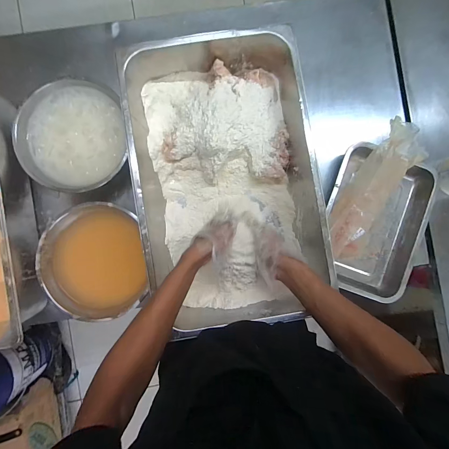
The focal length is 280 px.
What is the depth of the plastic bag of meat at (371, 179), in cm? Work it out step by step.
Endpoints: (417, 127), (331, 246)
Actual span ≈ 30.0 cm
Span in pixels = √((417 - 331)² + (246 - 127)²) = 147 px
Distance from the camera = focal length · actual span / span in pixels = 280 · 30.0 / 147 = 57.1 cm
